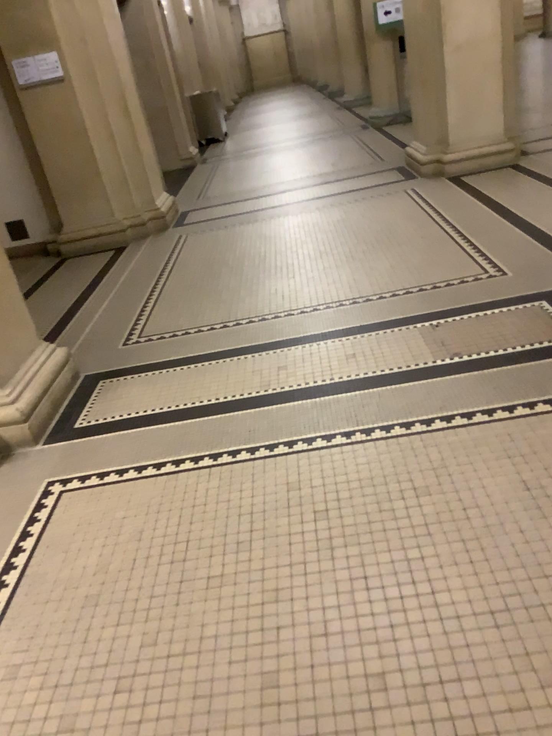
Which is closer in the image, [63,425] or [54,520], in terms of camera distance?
[54,520]

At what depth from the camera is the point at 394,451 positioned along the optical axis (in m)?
2.29

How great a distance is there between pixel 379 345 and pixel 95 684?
204 centimetres

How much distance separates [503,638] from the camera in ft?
4.97

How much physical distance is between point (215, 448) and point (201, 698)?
1.12 meters

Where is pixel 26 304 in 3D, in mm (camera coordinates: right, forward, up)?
(-1838, 4469, 408)

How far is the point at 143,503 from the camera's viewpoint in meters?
2.29

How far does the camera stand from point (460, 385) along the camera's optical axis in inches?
102

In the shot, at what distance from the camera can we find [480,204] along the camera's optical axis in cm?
497

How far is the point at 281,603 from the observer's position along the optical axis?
5.71 feet

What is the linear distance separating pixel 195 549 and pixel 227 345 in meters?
1.62

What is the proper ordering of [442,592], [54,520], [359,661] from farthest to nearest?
[54,520] → [442,592] → [359,661]

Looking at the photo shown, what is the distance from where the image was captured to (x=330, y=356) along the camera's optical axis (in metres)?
3.11

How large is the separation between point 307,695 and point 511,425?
126 cm

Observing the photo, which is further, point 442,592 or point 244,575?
point 244,575

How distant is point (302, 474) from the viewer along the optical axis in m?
2.26

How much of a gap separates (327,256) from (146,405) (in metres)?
2.12

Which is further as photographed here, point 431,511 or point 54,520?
point 54,520

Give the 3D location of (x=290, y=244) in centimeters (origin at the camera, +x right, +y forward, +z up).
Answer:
(13, 498, 95)

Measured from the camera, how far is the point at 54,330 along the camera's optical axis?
14.1 feet

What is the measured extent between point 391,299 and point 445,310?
407mm

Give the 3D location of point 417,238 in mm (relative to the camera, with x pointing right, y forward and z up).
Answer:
(1058, 4500, 903)

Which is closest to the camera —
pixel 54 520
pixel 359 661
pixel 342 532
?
pixel 359 661
